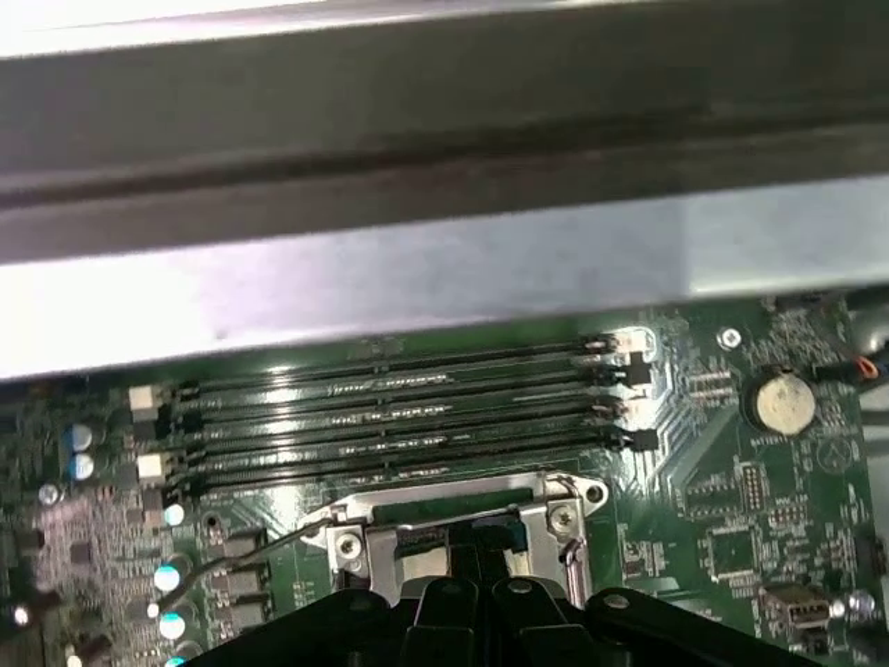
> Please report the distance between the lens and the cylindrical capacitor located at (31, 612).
167 mm.
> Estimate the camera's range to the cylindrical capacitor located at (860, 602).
185 mm.
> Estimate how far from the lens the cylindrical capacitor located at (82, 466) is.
170 mm.
